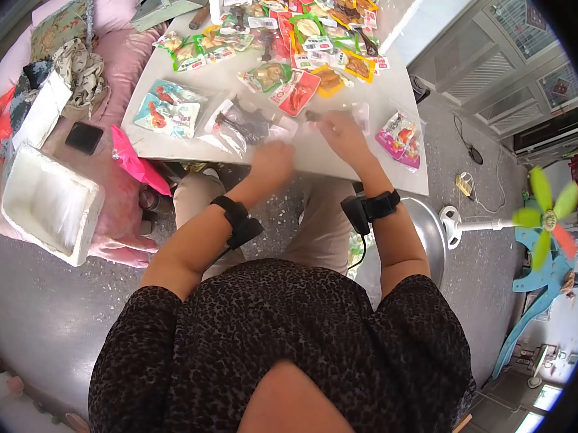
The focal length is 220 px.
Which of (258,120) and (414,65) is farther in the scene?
(414,65)

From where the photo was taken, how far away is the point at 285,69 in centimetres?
45.0

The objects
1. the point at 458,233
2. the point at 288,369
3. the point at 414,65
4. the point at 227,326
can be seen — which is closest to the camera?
the point at 288,369

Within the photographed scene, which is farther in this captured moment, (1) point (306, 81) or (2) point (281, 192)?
(2) point (281, 192)

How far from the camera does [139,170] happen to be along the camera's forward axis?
39.5 centimetres

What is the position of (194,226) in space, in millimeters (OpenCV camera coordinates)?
(-144, 15, 317)

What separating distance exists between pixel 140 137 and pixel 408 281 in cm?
57.7

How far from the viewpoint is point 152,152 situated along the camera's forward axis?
1.293 feet

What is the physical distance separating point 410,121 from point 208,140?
511 millimetres

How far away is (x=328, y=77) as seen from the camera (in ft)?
1.551

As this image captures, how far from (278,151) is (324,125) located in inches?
3.78

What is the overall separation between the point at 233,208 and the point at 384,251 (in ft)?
0.883

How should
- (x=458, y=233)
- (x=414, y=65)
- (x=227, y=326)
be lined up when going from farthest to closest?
1. (x=458, y=233)
2. (x=414, y=65)
3. (x=227, y=326)

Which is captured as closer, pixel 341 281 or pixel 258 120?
pixel 341 281

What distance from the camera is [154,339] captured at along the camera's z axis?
0.493 feet

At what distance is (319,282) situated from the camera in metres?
0.263

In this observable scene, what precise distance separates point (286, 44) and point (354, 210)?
46.6 centimetres

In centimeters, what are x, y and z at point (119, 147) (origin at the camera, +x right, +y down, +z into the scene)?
(-37.9, -16.0, 37.5)

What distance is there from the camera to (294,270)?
291mm

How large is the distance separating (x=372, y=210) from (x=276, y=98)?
322 mm

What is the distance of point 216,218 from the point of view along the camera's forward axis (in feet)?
1.098

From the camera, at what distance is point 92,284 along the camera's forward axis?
0.694m

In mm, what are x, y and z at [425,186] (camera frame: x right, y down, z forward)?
(376, -80, 518)
